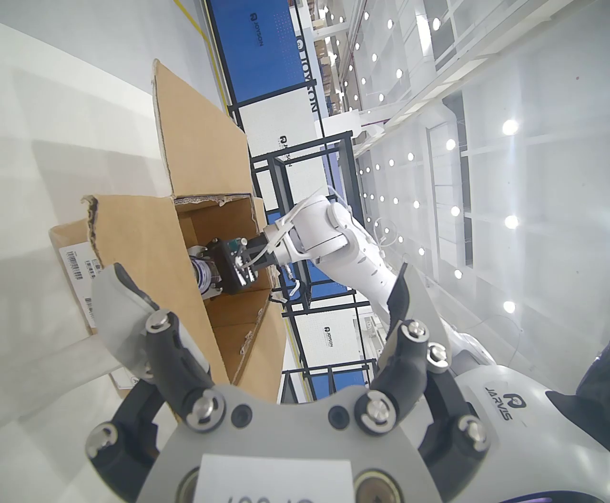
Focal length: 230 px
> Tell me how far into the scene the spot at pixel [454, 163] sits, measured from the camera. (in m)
Maybe 4.34 metres.
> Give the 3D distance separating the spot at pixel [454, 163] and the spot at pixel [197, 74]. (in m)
Straight line: 4.68 metres.
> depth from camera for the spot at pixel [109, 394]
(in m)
About 0.26 metres.
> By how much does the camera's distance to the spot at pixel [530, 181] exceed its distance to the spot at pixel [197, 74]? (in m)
It's 1.06 metres deeper.
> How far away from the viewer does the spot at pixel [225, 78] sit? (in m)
About 2.82 metres.
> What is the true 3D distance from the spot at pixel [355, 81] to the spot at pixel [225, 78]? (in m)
Close to 4.16 metres.
